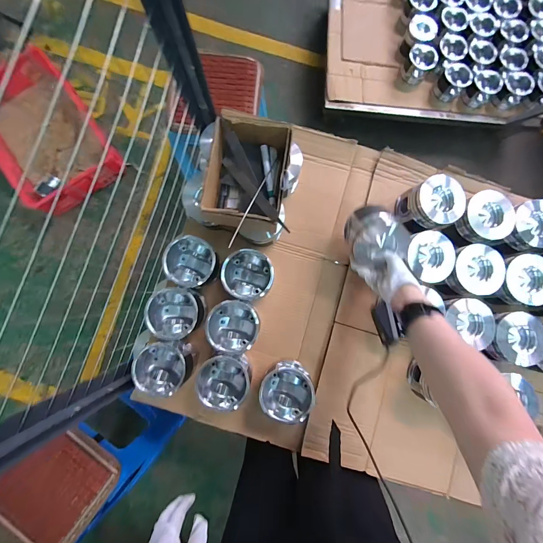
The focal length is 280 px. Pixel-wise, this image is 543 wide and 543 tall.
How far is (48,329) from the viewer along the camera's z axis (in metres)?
1.28

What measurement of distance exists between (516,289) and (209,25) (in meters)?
1.59

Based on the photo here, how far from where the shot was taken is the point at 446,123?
126.7 centimetres

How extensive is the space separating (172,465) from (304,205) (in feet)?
4.07

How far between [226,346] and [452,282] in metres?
0.53

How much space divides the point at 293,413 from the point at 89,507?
2.169 ft

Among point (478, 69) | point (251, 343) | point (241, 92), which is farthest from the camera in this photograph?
point (478, 69)

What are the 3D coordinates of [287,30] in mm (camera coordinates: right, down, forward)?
(80, -1227, 1418)

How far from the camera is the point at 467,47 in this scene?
1.18 metres

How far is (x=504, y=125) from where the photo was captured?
4.124ft

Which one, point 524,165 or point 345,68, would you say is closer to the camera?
point 345,68

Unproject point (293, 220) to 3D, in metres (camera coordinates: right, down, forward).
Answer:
(0.055, -0.129, 0.710)

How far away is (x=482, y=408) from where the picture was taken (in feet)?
1.04

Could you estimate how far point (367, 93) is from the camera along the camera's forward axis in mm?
1209

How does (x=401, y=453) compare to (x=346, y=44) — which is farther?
(x=346, y=44)

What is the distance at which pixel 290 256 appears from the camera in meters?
0.70

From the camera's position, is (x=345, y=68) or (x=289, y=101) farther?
(x=289, y=101)

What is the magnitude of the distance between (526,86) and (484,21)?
0.34 metres

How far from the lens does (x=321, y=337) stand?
0.68 metres

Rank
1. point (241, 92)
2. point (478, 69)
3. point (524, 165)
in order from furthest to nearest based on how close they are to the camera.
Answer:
1. point (524, 165)
2. point (478, 69)
3. point (241, 92)

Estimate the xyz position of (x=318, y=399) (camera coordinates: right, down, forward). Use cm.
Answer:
(11.1, 29.8, 64.8)

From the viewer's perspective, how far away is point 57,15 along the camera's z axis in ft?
4.10

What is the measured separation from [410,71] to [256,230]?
111.1 centimetres
